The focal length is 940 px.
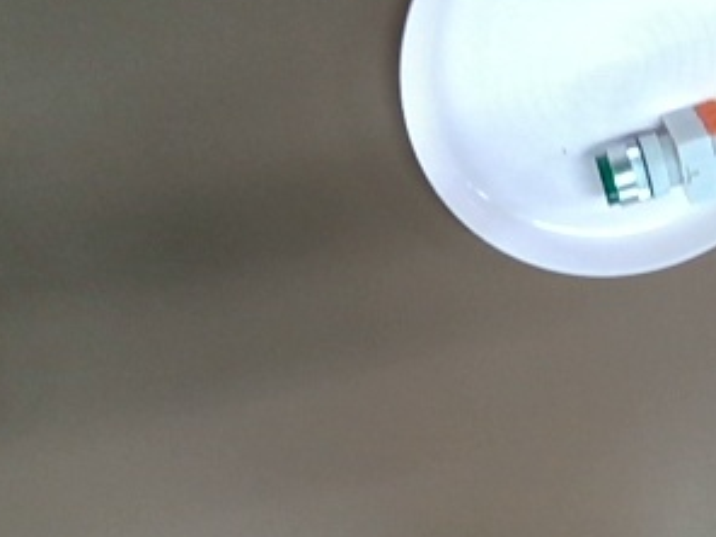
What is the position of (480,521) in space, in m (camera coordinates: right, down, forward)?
(0.072, 0.149, 0.541)

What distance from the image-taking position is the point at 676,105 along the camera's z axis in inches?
16.09

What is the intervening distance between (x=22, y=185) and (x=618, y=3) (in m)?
0.276

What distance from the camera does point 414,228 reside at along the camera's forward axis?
0.453 meters

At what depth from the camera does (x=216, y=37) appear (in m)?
0.417

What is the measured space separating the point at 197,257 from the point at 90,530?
0.198 meters

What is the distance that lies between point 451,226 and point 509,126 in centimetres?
5.7

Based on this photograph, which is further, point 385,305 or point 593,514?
point 593,514

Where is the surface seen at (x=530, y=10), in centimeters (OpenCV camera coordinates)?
(7.3, -10.8, 39.5)

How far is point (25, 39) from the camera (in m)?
0.424

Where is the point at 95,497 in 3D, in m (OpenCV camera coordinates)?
(-0.145, 0.129, 0.547)

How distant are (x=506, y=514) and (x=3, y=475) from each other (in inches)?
11.06

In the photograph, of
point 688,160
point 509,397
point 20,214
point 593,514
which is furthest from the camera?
point 593,514

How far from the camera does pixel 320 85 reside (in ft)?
1.390

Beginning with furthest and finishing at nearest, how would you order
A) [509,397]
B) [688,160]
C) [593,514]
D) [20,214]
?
[593,514]
[509,397]
[20,214]
[688,160]

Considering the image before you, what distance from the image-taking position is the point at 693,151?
38.3 centimetres

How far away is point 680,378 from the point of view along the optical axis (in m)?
0.483

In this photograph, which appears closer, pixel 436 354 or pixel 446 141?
pixel 446 141

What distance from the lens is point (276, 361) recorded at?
495 mm

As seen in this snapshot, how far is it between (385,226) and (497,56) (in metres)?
0.097

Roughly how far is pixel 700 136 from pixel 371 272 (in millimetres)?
170

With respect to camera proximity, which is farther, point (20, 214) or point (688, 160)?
point (20, 214)

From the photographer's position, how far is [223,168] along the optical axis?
1.461ft
